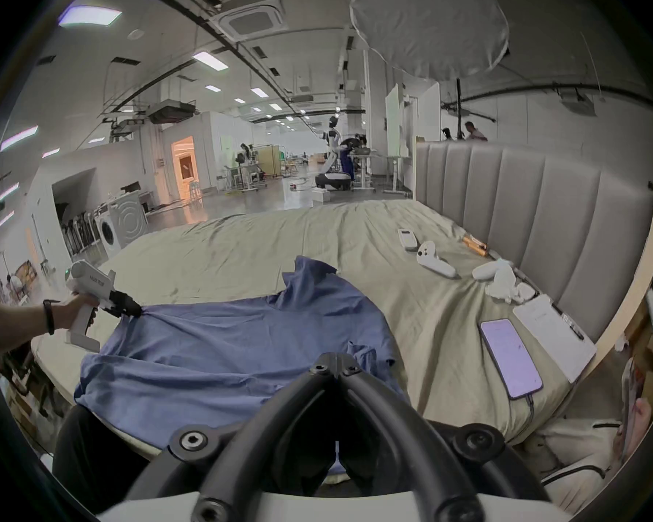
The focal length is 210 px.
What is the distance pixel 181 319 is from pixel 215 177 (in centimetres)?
736.1

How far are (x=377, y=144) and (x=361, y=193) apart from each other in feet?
8.44

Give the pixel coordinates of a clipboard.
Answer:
[552, 326]

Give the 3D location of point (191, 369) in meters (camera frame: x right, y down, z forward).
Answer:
(-0.229, 0.178, 0.269)

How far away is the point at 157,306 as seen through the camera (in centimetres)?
41.3

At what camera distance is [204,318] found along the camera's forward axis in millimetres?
380

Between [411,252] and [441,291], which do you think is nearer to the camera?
[441,291]

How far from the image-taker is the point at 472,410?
181 millimetres

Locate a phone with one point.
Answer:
(510, 357)

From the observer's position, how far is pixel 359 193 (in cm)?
372.1

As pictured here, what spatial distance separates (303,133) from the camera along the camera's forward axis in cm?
651.4

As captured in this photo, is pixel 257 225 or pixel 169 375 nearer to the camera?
pixel 169 375

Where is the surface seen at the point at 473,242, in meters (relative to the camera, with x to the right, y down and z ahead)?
(0.486, -0.067, 0.573)

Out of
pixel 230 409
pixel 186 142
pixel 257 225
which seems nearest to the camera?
pixel 230 409

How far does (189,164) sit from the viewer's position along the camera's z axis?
587.3cm

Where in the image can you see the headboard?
(516,199)

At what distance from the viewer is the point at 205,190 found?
627.4cm

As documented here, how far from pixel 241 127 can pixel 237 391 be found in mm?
8669

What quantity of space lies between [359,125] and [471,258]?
25.087ft

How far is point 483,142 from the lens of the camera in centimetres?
48.6
